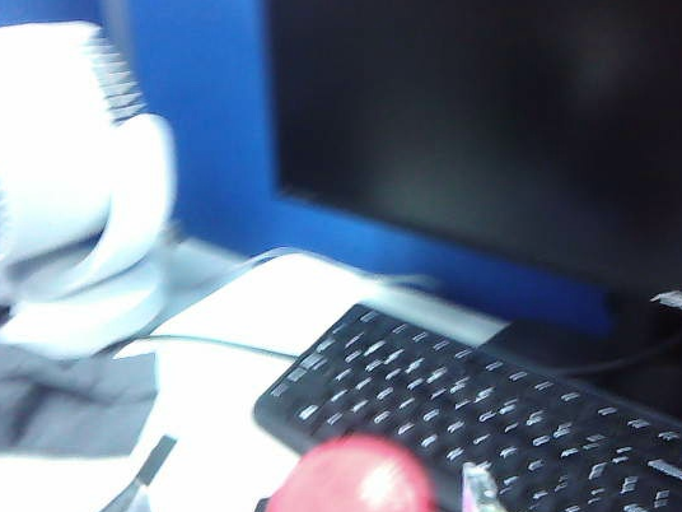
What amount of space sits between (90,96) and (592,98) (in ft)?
1.332

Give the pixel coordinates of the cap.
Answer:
(349, 502)

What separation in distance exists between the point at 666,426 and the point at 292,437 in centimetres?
25.4

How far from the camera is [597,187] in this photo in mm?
329

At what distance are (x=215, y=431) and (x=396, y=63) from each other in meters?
0.290

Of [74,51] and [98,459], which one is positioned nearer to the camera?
[98,459]

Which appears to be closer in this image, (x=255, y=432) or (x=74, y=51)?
(x=255, y=432)

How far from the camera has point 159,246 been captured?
78.0cm

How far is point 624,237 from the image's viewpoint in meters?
0.333

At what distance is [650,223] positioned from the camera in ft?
1.052

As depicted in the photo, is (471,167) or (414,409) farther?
(414,409)

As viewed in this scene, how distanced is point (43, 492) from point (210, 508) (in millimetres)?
111

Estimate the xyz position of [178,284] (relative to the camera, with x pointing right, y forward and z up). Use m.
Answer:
(-0.193, 0.696, -0.034)

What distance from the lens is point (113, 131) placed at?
0.521 m

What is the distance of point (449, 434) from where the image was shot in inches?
15.32

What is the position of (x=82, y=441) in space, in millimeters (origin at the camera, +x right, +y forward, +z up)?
(-182, 416, -131)

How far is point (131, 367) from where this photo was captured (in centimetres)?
48.1

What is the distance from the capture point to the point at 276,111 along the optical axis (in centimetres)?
44.3
